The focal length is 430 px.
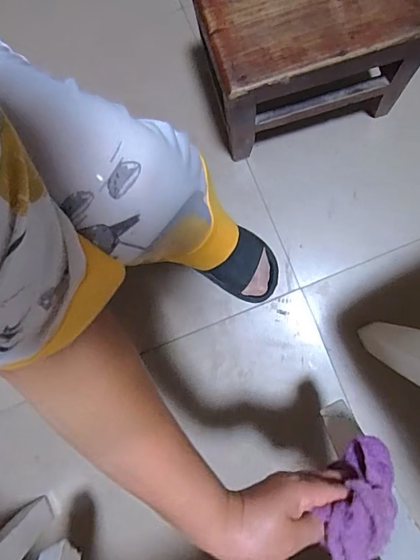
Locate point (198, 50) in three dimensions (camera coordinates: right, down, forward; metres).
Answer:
(-0.022, -0.453, 0.796)

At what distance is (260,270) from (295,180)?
18.0 centimetres

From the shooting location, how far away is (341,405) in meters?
0.575

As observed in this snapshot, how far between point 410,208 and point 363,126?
0.573 feet

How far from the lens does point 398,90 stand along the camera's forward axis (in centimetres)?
63.8

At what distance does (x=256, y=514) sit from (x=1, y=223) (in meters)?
0.312

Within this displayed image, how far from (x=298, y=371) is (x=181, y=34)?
0.670 meters

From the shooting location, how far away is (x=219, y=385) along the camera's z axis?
2.522 ft

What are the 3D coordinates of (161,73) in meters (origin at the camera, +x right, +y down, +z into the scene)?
(-0.096, -0.412, 0.818)

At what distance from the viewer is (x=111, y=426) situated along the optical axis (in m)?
0.365

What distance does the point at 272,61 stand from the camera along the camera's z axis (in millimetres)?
517

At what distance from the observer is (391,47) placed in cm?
50.1

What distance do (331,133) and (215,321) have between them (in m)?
0.400

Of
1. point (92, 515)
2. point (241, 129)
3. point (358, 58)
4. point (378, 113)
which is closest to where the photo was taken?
point (358, 58)

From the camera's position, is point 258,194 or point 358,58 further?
point 258,194

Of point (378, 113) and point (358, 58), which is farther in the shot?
point (378, 113)

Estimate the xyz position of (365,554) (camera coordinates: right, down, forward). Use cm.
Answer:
(13.6, 23.0, 40.0)

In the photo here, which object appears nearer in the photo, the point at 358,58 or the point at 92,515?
the point at 358,58

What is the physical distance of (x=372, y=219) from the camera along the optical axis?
29.11 inches

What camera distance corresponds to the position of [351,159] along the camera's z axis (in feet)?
2.396

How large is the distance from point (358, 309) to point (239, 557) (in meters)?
0.466

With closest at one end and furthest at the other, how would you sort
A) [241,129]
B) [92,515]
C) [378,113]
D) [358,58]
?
[358,58]
[241,129]
[378,113]
[92,515]

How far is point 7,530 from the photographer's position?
0.701m
